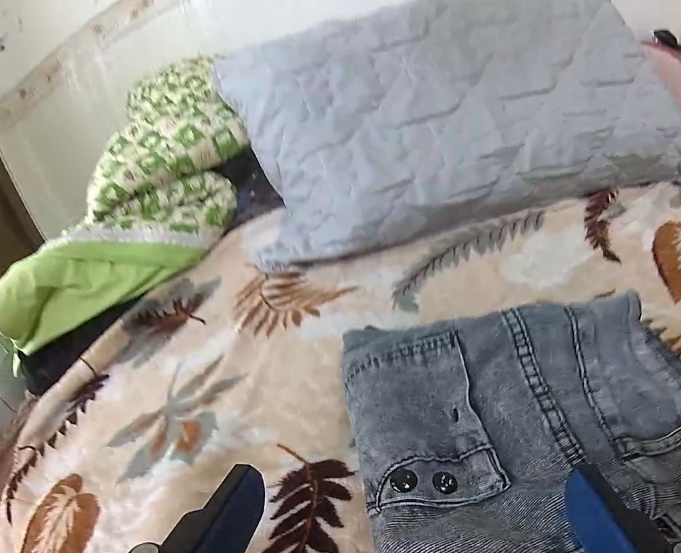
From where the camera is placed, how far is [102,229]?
1.689 ft

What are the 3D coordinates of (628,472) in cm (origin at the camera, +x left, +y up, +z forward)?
(-14.9, -9.8, 15.6)

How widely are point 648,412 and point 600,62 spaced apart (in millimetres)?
511

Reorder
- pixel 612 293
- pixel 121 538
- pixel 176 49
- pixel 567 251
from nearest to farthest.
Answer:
pixel 121 538 → pixel 612 293 → pixel 567 251 → pixel 176 49

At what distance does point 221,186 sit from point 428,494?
548 mm

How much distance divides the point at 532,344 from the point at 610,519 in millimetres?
193

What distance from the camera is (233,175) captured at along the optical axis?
0.641 metres

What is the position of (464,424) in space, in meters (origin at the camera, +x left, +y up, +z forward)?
(-0.075, -0.090, 0.230)

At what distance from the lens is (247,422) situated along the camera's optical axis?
12.99 inches

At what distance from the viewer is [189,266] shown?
0.576 meters

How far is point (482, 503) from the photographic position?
17.7 centimetres

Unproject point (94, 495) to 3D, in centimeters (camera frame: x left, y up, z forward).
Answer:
(25.5, -19.3, 30.8)

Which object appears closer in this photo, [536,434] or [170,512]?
[536,434]

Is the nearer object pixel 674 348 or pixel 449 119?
pixel 674 348

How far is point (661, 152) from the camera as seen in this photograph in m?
0.431

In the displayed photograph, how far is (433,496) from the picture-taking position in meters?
0.187

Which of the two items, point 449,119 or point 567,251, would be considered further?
point 449,119

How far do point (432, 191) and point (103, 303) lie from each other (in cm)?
46.4

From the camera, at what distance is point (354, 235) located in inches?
18.77

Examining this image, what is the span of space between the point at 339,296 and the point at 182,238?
26.3 cm

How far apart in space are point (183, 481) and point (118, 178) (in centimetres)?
45.4

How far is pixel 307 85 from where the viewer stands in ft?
1.687

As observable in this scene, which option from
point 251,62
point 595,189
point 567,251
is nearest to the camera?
point 567,251
